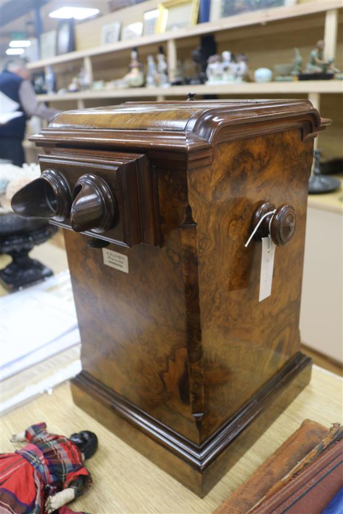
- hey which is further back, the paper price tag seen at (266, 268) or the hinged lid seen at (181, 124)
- The paper price tag
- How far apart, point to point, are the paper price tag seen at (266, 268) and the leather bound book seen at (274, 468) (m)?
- 0.221 m
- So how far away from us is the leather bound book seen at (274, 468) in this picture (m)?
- 0.655 m
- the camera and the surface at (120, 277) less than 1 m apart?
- Yes
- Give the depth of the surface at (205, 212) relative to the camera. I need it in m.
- 0.601 m
